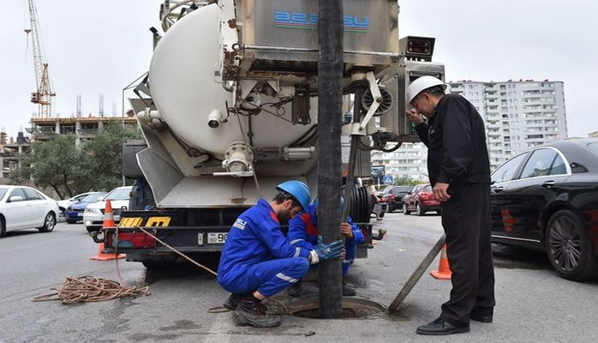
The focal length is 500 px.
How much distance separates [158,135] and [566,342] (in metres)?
4.84

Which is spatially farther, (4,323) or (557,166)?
(557,166)

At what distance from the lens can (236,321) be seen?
13.8 feet

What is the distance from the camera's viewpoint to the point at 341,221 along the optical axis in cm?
441

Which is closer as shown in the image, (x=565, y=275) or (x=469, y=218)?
(x=469, y=218)

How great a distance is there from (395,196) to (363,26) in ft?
77.0

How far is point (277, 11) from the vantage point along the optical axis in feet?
13.4

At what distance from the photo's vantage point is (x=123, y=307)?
502 cm

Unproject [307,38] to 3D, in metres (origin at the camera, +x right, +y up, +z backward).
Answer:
(0.07, 1.11, -4.17)

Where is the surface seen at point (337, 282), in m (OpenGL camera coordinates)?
(0.33, -0.95, -4.30)

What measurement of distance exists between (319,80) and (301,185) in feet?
3.00

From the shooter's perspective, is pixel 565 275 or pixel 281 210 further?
pixel 565 275

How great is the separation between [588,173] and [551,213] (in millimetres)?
767

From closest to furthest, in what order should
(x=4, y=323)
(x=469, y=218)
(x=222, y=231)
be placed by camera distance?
(x=469, y=218) < (x=4, y=323) < (x=222, y=231)

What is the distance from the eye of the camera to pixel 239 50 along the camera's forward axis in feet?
13.4

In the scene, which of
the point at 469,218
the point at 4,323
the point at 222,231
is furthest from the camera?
the point at 222,231

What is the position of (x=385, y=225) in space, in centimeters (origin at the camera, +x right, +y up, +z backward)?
(279, -174, -1625)

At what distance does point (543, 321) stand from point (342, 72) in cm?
267

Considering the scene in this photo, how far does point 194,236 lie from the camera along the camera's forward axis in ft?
18.3

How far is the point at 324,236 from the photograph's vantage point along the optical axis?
14.0 feet

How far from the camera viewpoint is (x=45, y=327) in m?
4.34

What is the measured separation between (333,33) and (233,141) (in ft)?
7.08

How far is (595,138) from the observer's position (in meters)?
6.27
